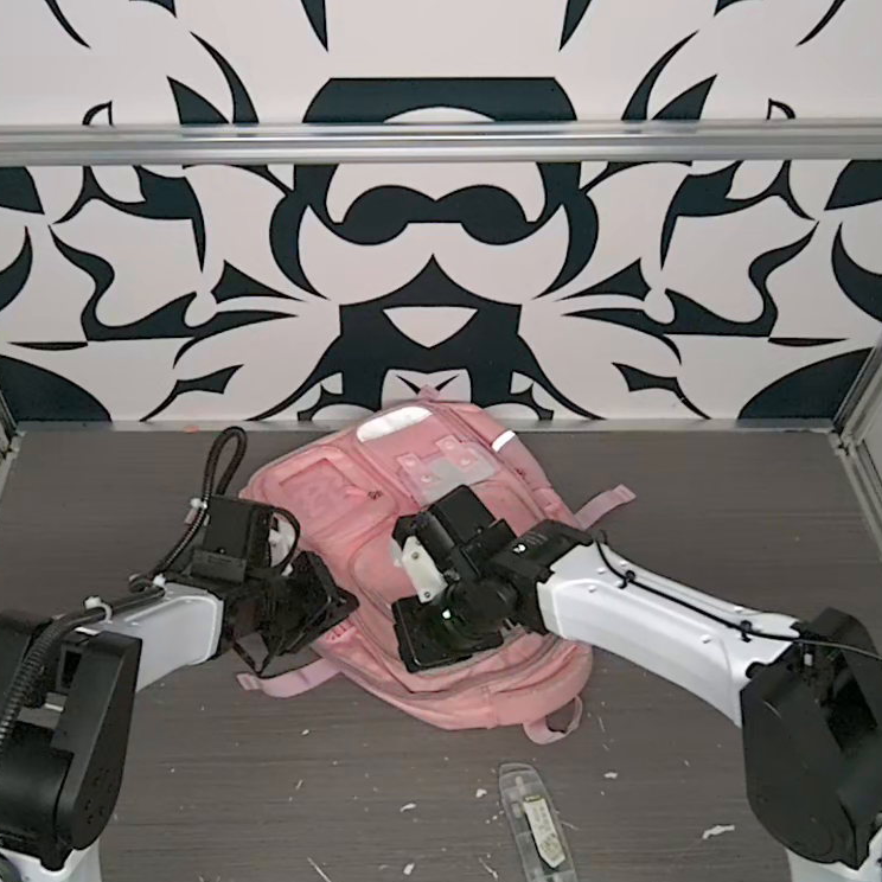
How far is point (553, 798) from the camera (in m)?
0.901
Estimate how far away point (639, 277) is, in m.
1.118
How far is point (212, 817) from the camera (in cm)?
89.5
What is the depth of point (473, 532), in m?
0.746
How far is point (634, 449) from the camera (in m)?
1.254
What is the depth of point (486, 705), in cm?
93.1
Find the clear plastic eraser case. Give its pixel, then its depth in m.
(539, 832), 0.869 m
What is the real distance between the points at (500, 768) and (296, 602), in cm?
27.1
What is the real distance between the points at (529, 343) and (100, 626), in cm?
79.2
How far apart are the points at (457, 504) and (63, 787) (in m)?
0.379
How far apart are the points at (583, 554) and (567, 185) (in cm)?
54.4
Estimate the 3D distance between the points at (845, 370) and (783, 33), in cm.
49.6
